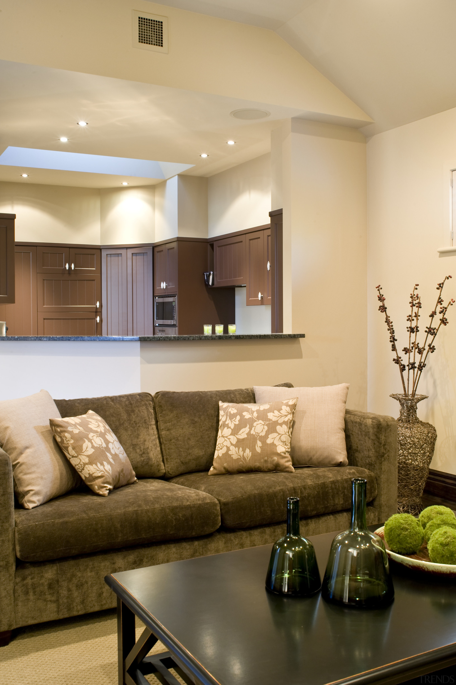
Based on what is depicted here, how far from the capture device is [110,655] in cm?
212

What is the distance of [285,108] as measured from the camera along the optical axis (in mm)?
4328

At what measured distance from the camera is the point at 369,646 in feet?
4.34

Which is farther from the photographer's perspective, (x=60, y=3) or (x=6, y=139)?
(x=6, y=139)

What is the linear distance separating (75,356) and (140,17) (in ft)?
7.19

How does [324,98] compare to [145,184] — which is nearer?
[324,98]

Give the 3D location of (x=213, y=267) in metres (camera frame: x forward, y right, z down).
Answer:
(6.83, -0.16, -0.86)

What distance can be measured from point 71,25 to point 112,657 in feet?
11.2

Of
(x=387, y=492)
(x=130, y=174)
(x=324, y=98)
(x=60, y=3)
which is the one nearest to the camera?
(x=387, y=492)

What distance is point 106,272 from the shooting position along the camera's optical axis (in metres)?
7.49

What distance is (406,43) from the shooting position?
383 cm

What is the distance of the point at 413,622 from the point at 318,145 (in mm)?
3901

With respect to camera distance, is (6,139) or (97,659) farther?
(6,139)

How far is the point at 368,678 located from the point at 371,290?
3.89 meters

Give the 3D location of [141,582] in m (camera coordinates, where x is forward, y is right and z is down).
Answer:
(1.69, -0.24, 0.68)

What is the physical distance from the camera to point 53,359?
384 centimetres

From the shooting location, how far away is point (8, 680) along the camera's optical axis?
197 centimetres

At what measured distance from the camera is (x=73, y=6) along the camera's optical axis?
3578 mm

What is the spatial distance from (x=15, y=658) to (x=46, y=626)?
0.82 feet

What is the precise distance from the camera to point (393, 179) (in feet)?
15.1

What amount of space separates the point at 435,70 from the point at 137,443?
3056 mm

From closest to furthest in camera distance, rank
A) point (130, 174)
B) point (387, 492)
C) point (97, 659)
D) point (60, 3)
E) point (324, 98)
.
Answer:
1. point (97, 659)
2. point (387, 492)
3. point (60, 3)
4. point (324, 98)
5. point (130, 174)

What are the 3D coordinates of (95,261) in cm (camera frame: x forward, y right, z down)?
(750, -166, -102)
